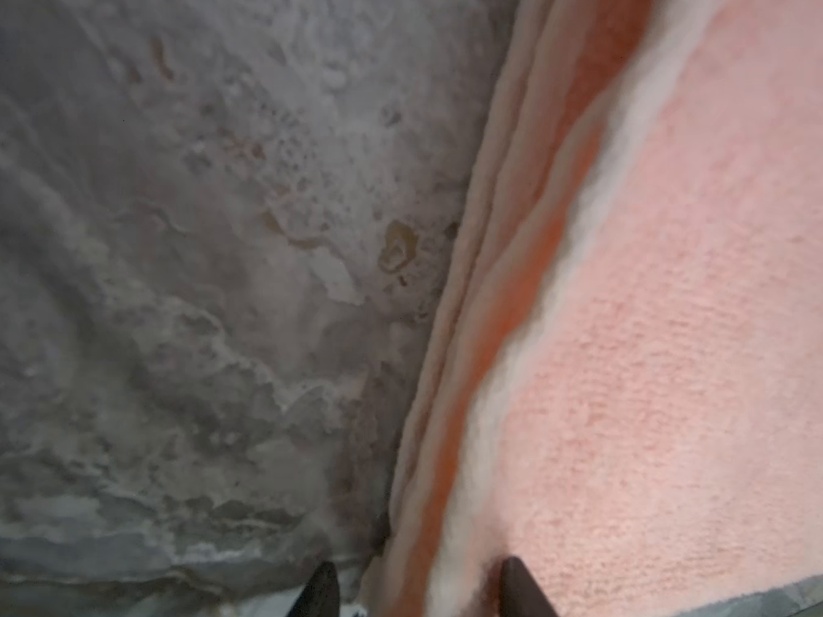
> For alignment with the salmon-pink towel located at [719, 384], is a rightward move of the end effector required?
Yep
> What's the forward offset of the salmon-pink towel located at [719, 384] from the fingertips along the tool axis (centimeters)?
2
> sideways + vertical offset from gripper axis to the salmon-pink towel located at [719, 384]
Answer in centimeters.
7 to the right, 4 up
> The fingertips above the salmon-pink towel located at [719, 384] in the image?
Nope
